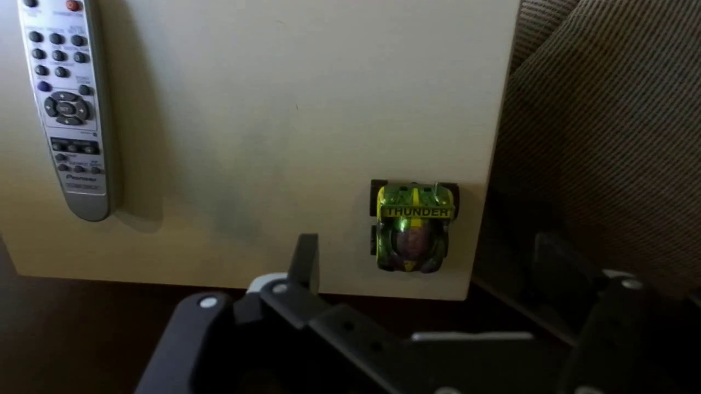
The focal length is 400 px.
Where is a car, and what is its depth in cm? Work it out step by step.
Location: (414, 208)
Edges: (374, 224), (448, 228)
Span in the image = √((448 - 374)² + (228 - 224)²) = 74 px
Physical span ≈ 5.4 cm
Distance from the camera = focal length · physical span / span in the image = 400 · 5.4 / 74 = 29.2 cm
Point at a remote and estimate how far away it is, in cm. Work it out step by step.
Location: (59, 22)
Edges: (39, 113), (108, 103)
Span in the image = √((108 - 39)² + (113 - 103)²) = 70 px
Physical span ≈ 4.8 cm
Distance from the camera = focal length · physical span / span in the image = 400 · 4.8 / 70 = 27.4 cm
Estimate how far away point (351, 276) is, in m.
0.361
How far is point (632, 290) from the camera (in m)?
0.112
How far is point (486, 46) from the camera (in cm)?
26.9
